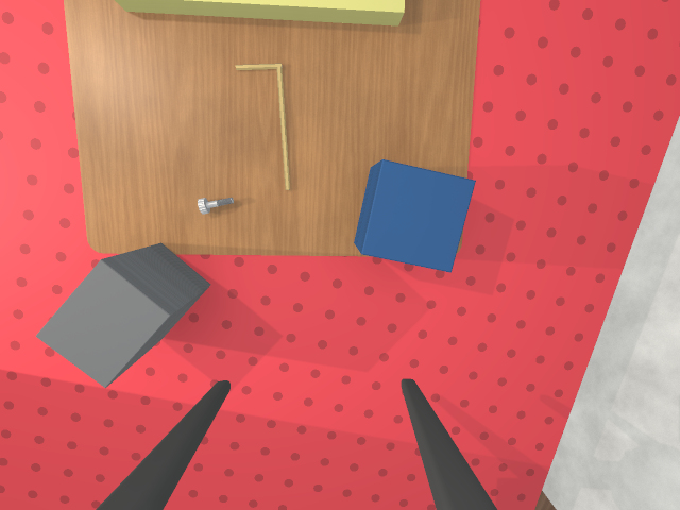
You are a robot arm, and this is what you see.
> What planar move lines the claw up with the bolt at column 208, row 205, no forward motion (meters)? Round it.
Left 0.07 m, then up 0.05 m
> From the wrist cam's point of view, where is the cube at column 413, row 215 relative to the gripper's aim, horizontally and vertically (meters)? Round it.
Right 0.04 m, then up 0.05 m
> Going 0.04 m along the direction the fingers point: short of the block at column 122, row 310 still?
Yes
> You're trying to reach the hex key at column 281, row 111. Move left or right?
Left
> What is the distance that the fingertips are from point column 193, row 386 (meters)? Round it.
Around 0.17 m
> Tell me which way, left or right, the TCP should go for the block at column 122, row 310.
Left
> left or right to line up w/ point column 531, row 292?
Right
